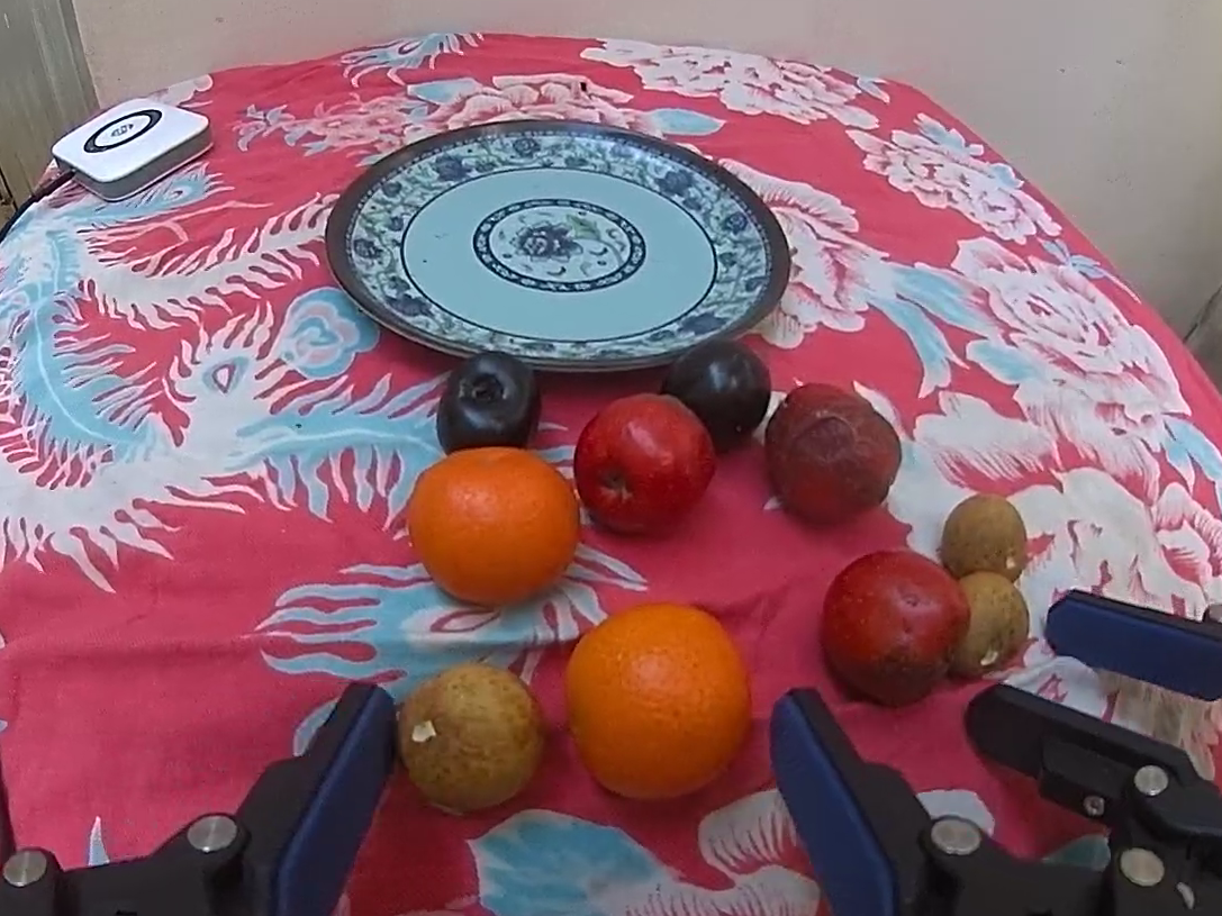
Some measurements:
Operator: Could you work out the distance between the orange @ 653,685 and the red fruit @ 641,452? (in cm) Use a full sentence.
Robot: In the real scene, the orange @ 653,685 and the red fruit @ 641,452 are separated by 5.1cm, point to point.
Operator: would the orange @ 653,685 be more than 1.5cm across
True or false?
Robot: True
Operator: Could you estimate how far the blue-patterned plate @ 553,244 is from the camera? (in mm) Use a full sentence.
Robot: From the viewpoint of this photo, the blue-patterned plate @ 553,244 is 214mm away.
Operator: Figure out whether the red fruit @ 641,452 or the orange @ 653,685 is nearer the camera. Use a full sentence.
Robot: Weighing the orange @ 653,685 against the red fruit @ 641,452 for camera distance, the nearer is the orange.
